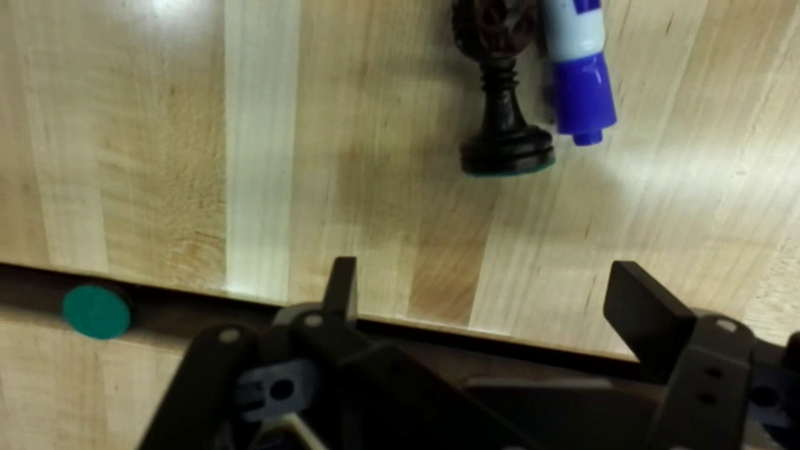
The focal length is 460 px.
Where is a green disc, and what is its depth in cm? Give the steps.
Location: (97, 311)
Edges: (61, 306), (131, 316)
Span in pixels = √((131 − 61)² + (316 − 306)²) = 71 px
True span ≈ 3.0 cm
Distance = focal length × true span ÷ span in pixels = 460 × 3.0 ÷ 71 = 19.4 cm
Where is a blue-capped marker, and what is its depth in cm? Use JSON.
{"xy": [585, 94], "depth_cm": 14.3}
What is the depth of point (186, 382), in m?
0.090
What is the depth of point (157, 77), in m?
0.167
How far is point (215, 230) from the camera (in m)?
0.187
